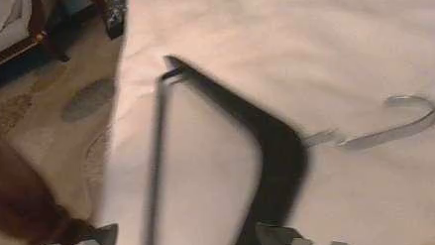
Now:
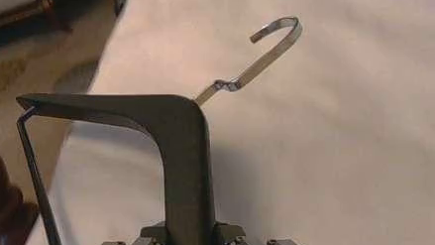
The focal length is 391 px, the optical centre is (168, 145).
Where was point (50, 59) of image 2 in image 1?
[53, 88]
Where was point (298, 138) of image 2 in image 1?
[313, 113]
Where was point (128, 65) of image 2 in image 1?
[147, 79]
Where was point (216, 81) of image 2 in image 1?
moved
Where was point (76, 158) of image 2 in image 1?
[122, 166]
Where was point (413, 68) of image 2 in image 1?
[401, 36]
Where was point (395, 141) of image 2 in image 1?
[396, 100]
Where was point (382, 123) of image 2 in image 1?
[383, 87]
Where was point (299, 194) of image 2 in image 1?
[324, 158]
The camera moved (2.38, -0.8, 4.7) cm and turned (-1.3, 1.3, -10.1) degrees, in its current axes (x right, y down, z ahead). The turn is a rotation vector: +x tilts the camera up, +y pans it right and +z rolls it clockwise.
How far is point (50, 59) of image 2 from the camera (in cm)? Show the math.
Same point in image 1: (53, 88)
Lens distortion: small
With the camera's turn undone = (53, 88) rotated by (1.3, -1.3, 10.1) degrees = (56, 58)
Disparity in x = 56 − 50 = 6 px, too small to triangulate
Depth by eye ≈ 243.5 cm
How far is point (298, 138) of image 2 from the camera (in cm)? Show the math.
Same point in image 1: (313, 113)
Lens distortion: small
With the camera's turn undone = (313, 113) rotated by (1.3, -1.3, 10.1) degrees = (307, 129)
Disparity in x = 307 − 298 = 9 px, too small to triangulate
Depth by eye ≈ 28.2 cm
